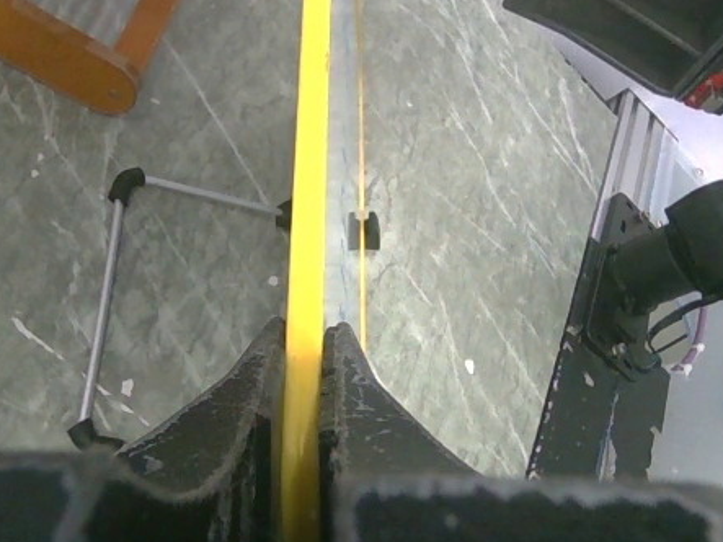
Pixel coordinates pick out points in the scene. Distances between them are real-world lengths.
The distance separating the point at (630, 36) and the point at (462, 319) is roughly 26.3 centimeters.
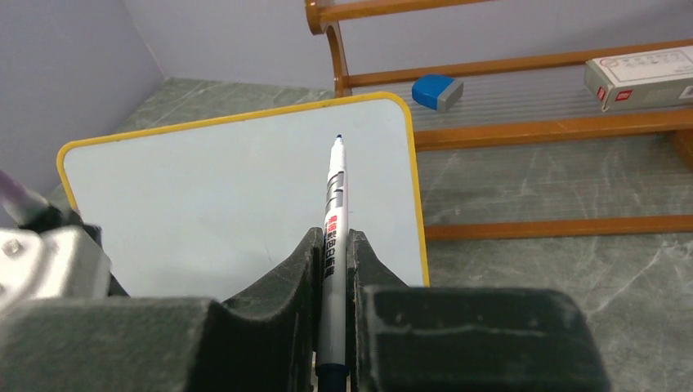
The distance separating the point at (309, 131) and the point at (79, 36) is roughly 70.8 centimeters.
